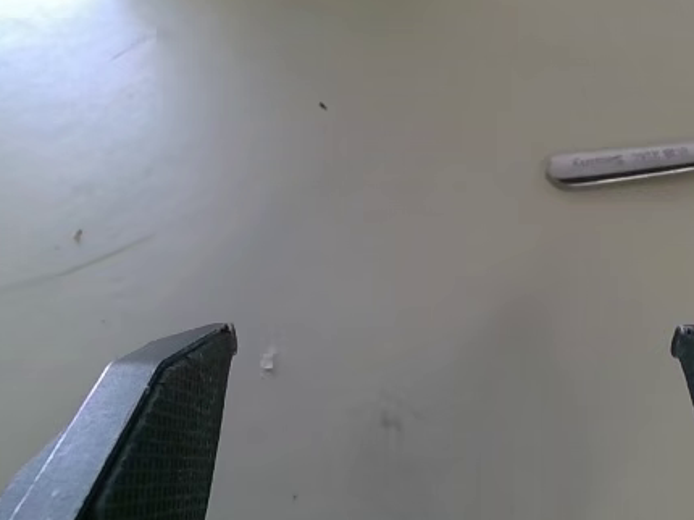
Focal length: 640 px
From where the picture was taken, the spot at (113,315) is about 6.3 in away.
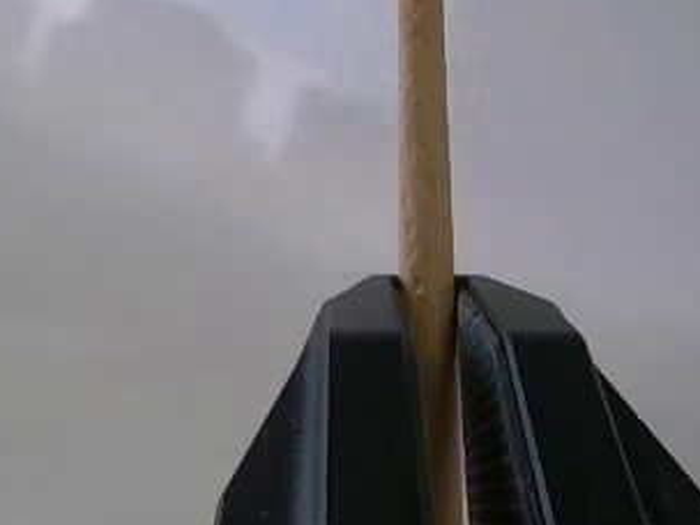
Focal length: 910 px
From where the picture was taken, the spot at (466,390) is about 3.3 in away.
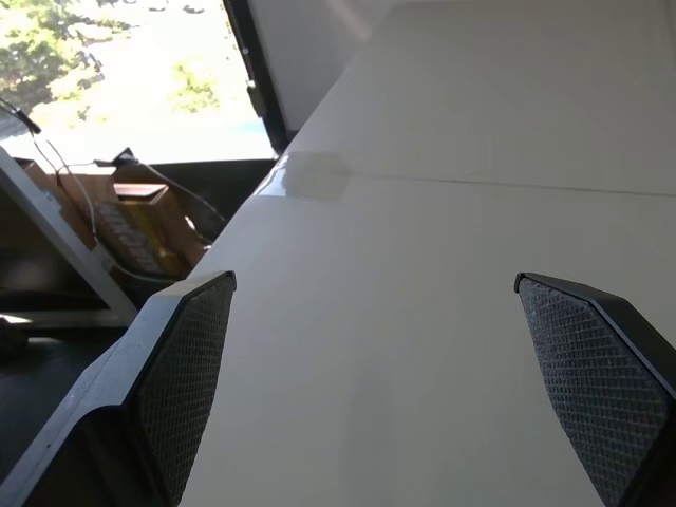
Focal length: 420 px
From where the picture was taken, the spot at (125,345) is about 2.6 in away.
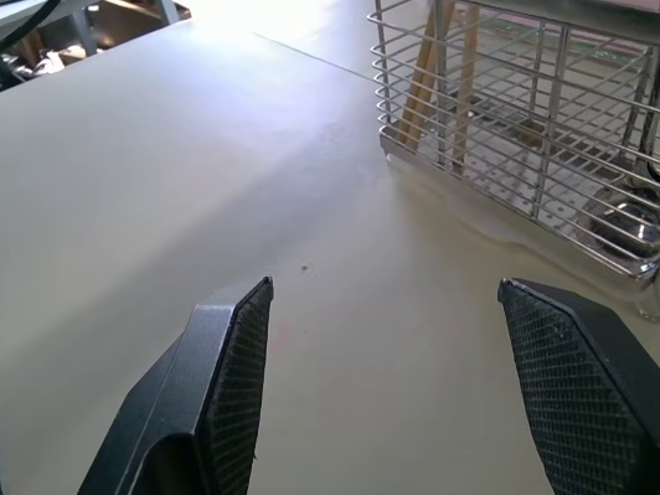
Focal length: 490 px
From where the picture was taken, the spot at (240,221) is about 14.0 in away.
